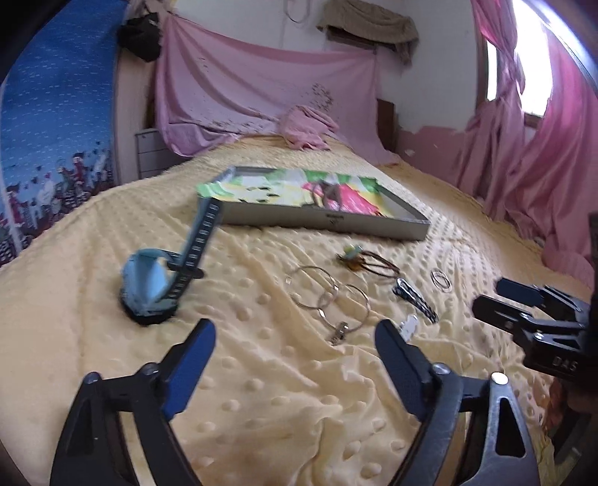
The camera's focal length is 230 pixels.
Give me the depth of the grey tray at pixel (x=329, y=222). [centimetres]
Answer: 29.8 cm
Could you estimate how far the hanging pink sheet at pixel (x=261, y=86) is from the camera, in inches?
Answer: 50.8 in
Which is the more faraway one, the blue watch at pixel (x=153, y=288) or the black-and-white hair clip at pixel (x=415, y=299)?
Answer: The black-and-white hair clip
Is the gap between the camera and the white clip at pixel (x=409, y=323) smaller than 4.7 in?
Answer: No
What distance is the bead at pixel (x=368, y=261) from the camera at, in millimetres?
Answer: 252 mm
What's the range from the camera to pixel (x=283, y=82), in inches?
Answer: 51.9 in
